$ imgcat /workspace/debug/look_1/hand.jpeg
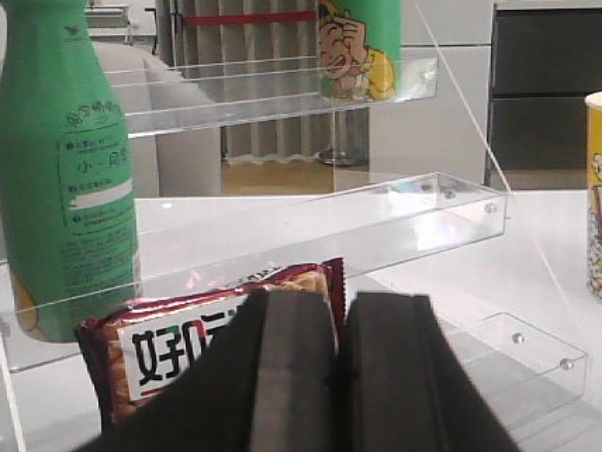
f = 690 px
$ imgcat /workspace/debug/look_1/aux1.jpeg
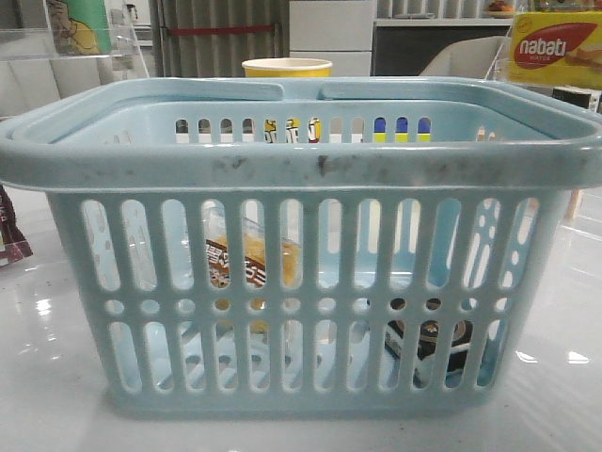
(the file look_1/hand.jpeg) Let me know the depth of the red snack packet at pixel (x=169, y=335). Roughly 13.4 inches from the viewpoint.
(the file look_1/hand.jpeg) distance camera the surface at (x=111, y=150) It's 13.9 inches away.
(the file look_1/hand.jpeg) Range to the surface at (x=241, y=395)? About 3.4 inches from the camera.
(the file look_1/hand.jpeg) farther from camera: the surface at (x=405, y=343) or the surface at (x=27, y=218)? The more distant is the surface at (x=27, y=218).
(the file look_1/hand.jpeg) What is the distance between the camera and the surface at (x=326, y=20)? Approximately 19.8 inches.
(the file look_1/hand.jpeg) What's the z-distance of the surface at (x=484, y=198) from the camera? Its depth is about 20.0 inches.
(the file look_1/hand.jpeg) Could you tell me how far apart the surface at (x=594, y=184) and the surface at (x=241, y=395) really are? Around 22.5 inches.
